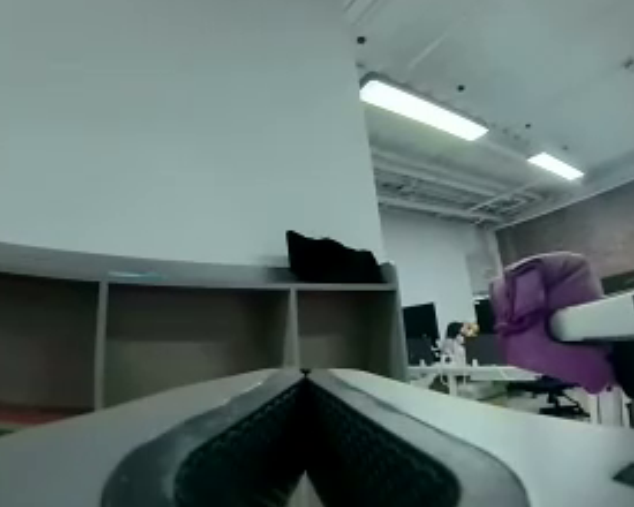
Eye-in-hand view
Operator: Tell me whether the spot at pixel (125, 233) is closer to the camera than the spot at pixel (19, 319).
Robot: No
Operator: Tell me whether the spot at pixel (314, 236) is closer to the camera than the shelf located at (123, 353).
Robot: No
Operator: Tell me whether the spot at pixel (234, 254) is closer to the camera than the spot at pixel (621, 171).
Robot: Yes
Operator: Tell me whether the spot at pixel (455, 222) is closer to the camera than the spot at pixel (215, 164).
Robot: No
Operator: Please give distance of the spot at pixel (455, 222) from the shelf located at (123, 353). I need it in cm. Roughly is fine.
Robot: 469 centimeters
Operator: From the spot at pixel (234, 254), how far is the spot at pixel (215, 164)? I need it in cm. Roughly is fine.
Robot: 20 centimeters
